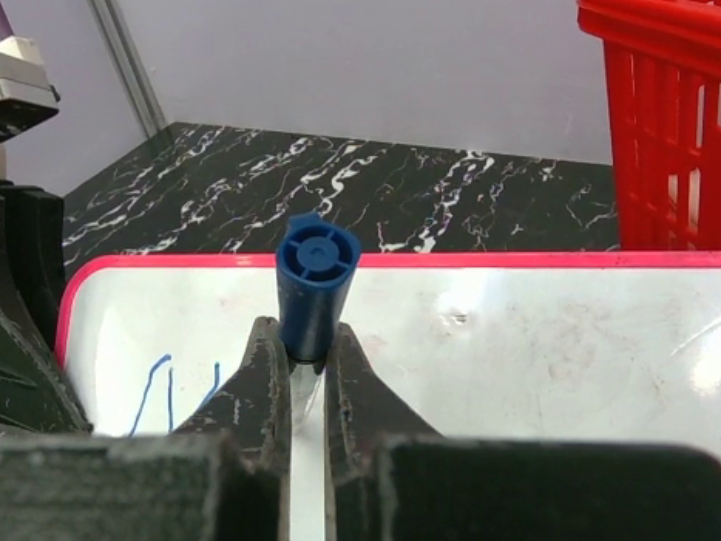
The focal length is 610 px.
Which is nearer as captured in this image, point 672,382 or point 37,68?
point 672,382

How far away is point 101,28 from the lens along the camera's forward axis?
2.738ft

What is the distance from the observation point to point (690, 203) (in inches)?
13.15

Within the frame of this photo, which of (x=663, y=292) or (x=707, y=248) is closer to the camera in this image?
(x=663, y=292)

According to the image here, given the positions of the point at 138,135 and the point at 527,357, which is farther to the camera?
the point at 138,135

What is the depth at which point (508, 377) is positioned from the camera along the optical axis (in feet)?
0.709

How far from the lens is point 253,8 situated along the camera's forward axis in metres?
0.723

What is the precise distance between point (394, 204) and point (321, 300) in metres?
0.549

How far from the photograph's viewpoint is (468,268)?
0.757ft

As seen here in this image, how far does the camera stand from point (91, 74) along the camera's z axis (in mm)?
839

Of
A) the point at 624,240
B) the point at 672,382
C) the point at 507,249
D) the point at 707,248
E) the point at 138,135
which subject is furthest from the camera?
the point at 138,135

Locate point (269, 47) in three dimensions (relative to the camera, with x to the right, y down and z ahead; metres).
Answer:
(-0.115, -0.281, 0.750)

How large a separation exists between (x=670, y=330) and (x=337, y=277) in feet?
0.516

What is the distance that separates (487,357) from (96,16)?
2.732 feet

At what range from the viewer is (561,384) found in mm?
209

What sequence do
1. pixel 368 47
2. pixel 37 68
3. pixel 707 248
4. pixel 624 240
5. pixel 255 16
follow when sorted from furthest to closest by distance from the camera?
pixel 255 16, pixel 368 47, pixel 624 240, pixel 707 248, pixel 37 68

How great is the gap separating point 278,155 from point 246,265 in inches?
21.32

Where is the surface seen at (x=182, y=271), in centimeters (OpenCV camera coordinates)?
(-7.9, 0.0, 26.3)

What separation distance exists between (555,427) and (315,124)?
0.651 metres

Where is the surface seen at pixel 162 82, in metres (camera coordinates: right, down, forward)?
(-0.299, -0.284, 0.891)

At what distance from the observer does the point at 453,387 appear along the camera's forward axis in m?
0.221

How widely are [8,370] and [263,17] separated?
1.926 ft

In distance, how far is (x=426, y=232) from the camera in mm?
589
